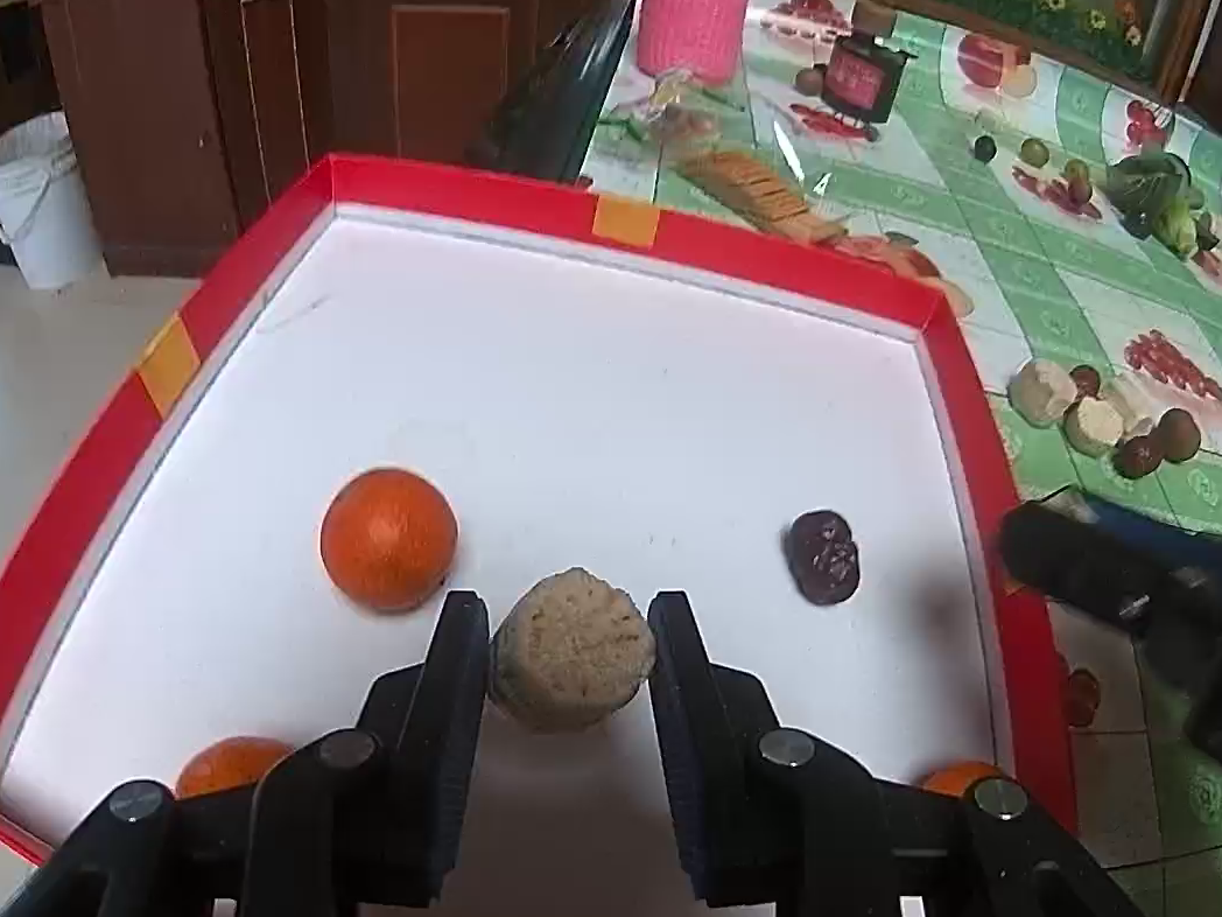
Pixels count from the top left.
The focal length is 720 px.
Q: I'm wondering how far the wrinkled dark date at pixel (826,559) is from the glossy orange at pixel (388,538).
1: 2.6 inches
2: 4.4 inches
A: 2
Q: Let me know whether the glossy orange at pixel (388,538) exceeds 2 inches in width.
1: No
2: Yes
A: 1
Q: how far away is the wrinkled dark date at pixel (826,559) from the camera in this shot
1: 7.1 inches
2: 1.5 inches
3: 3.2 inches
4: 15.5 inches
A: 1
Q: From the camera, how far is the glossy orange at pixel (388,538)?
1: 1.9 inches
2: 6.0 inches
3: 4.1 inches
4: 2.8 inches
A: 2
